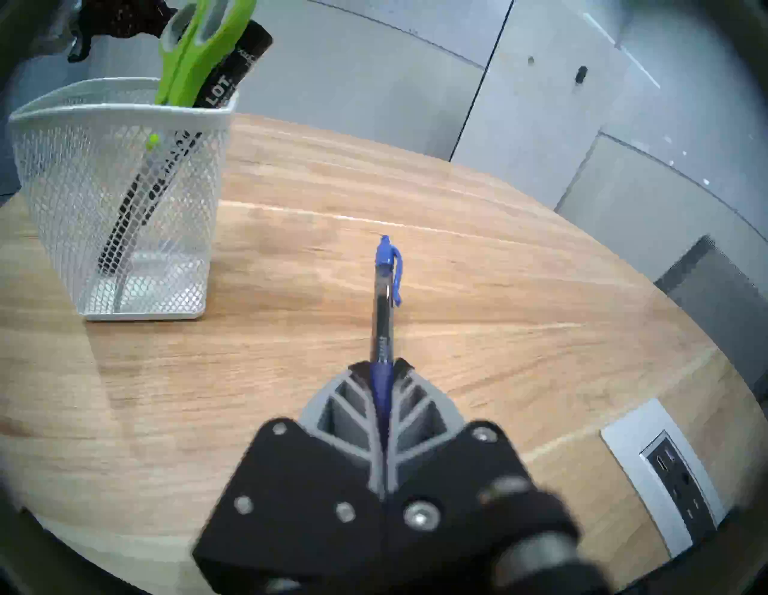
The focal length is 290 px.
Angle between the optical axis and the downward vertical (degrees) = 54
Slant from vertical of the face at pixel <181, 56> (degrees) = 29
